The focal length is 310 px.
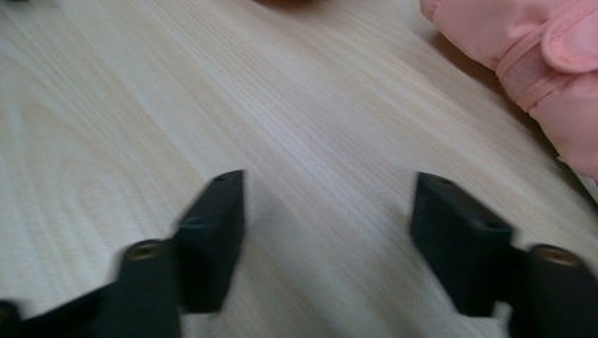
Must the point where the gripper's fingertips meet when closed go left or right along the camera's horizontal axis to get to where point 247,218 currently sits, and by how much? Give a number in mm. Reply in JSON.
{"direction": "left", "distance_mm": 27}

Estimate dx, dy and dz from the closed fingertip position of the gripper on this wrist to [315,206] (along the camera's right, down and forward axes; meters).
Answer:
(-0.003, 0.007, 0.000)

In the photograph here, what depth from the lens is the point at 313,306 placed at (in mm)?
97

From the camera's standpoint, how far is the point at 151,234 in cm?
10.8

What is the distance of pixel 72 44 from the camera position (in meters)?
0.151

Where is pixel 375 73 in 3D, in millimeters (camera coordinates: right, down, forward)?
(36, -44, 141)

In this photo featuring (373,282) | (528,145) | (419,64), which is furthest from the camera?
(419,64)

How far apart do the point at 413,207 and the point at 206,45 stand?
0.121m

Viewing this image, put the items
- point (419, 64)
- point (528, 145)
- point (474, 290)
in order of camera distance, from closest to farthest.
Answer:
point (474, 290) → point (528, 145) → point (419, 64)

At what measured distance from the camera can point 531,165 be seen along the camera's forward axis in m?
0.119

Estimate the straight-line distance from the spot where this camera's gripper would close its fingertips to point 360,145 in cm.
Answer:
2.5

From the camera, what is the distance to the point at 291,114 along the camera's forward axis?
0.131 metres

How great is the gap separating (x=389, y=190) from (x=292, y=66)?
7.3 cm

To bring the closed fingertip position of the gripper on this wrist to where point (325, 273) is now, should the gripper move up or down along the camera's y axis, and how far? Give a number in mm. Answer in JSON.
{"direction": "down", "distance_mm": 28}

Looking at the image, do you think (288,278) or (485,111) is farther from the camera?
(485,111)

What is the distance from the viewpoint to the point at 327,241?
0.350ft

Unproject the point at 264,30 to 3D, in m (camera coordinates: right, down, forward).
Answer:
(-0.017, -0.070, 0.154)

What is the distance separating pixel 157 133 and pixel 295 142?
0.057 meters

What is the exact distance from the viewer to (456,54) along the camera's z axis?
0.146 metres

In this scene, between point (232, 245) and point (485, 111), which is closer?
point (232, 245)

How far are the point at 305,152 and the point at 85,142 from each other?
90 millimetres

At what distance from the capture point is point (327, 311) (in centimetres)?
9.6

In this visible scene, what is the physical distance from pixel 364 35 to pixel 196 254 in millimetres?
133

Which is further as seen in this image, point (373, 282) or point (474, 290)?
point (373, 282)

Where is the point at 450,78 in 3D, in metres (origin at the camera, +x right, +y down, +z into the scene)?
(0.070, -0.042, 0.140)

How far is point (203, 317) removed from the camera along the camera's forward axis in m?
0.088

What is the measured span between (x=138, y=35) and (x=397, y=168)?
14.0cm
